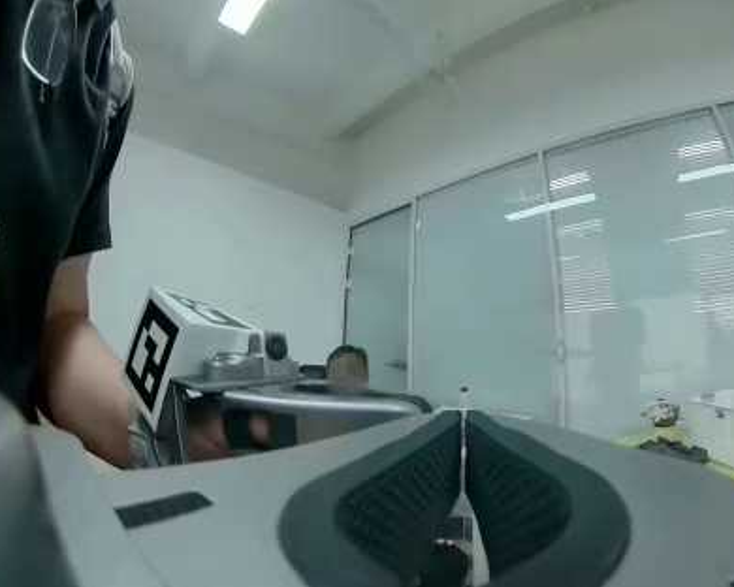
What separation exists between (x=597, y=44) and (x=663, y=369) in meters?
2.14

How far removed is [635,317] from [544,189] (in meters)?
0.90

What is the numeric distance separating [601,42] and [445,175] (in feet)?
5.07

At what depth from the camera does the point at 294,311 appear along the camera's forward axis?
262.0 cm

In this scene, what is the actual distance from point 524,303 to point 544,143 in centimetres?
103.1

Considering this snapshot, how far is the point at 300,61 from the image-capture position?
2136 millimetres

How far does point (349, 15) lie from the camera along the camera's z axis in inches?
64.83

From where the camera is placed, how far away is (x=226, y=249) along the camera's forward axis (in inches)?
92.82

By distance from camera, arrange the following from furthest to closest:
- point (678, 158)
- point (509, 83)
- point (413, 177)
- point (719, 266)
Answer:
point (413, 177)
point (509, 83)
point (678, 158)
point (719, 266)

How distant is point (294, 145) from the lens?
2.78 meters

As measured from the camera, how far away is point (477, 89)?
6.123ft

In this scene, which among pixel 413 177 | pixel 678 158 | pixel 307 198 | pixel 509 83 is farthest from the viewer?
pixel 307 198

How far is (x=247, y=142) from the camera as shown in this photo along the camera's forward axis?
8.300 ft

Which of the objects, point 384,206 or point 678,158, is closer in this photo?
point 678,158

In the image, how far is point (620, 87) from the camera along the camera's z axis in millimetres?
978

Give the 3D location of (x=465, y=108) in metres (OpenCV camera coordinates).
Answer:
(0.721, -1.523, 1.941)

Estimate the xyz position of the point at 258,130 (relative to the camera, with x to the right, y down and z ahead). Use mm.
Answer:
(-1127, -1520, 2591)

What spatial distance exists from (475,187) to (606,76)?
1184mm

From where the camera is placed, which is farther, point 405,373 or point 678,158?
point 405,373

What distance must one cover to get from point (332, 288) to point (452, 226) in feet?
4.53

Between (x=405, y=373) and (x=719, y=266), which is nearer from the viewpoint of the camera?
(x=719, y=266)

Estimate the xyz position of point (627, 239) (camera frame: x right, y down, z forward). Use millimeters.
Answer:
(1266, -254, 998)

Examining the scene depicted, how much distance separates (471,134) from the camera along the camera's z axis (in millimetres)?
1864
